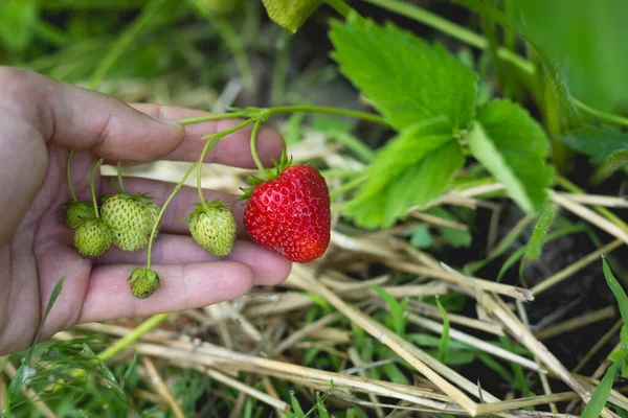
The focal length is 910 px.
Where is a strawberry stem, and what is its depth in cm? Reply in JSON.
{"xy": [189, 171], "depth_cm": 31.1}
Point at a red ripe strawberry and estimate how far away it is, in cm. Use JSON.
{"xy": [290, 212], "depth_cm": 31.3}
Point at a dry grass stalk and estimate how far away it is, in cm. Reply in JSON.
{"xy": [284, 371], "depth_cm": 34.4}
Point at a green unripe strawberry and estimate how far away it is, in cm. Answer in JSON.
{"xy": [128, 219], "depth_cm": 32.1}
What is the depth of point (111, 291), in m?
0.329
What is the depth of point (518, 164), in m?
0.306
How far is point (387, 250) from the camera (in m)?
0.386
